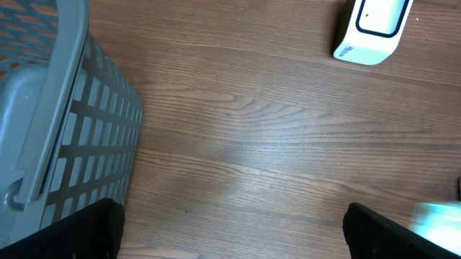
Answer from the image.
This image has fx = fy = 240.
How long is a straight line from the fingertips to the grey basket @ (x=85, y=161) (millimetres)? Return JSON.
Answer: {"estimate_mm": 176}
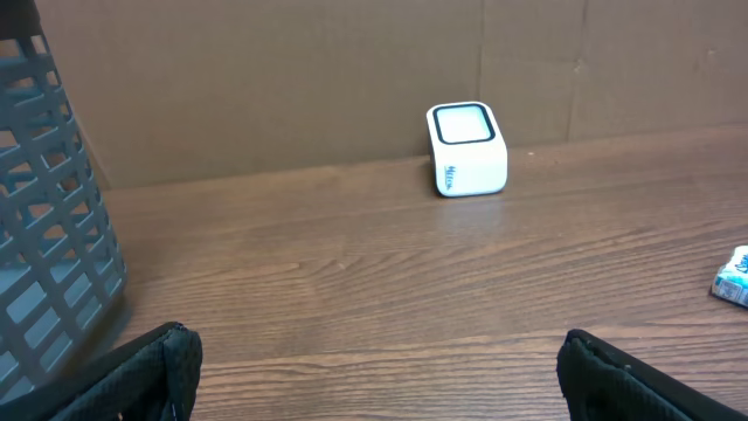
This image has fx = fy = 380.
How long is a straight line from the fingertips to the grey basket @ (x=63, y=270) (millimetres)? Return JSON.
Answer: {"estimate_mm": 288}
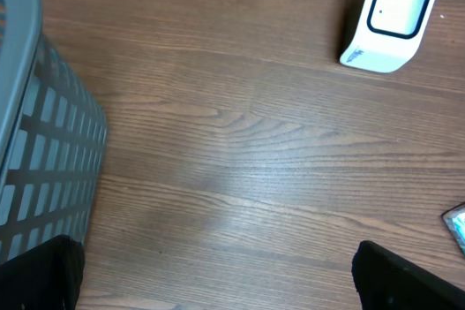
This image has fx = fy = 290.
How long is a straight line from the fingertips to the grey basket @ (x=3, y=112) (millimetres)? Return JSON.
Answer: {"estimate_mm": 122}
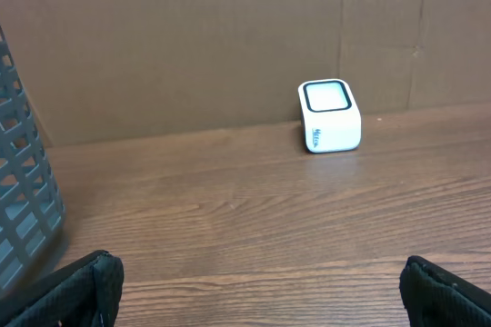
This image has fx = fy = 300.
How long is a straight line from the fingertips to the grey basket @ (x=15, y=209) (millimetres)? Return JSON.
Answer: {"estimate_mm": 292}
